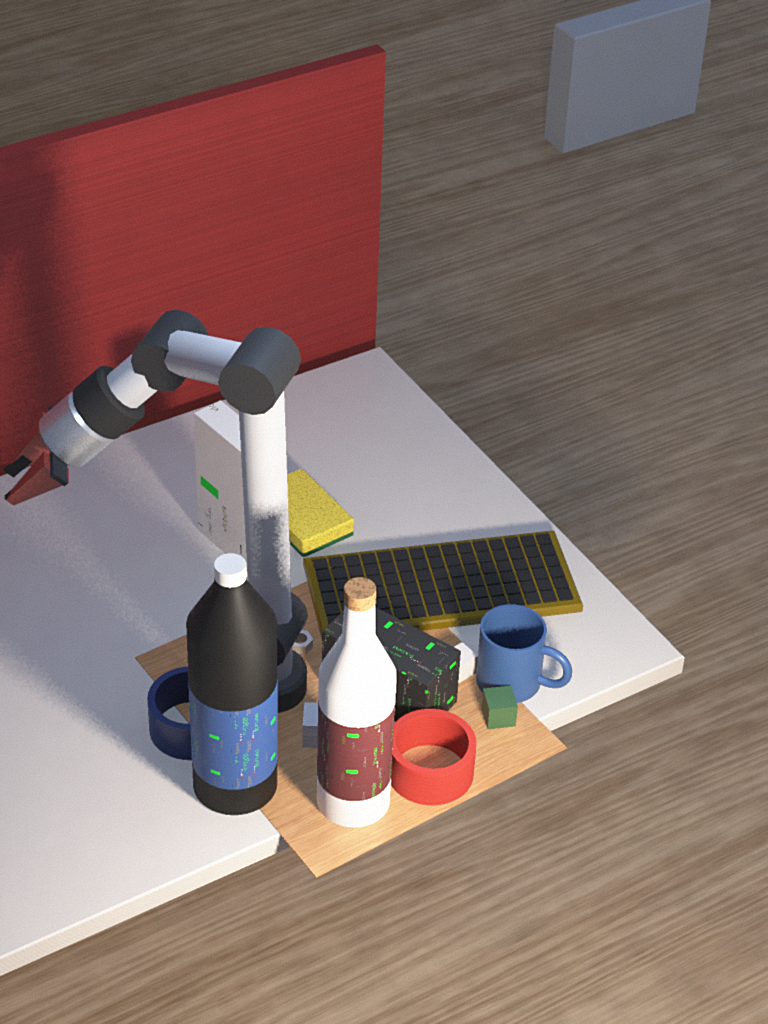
### Which object lies further away from the lens, the spot at <214, 481> or the spot at <531, 924>?
spot at <531, 924>

### Which object lies further away from the lens, the keyboard at <450, 580> or the bottle at <355, 717>?
keyboard

### Which object lies further away from the lens, the spot at <207, 729> or the spot at <376, 567>?
spot at <376, 567>

### Is the mug at <516, 652> out past 5 m from the camera?
no

### Please tell me the depth of the spot at <42, 681> as seen from the camera. (in m)
2.30

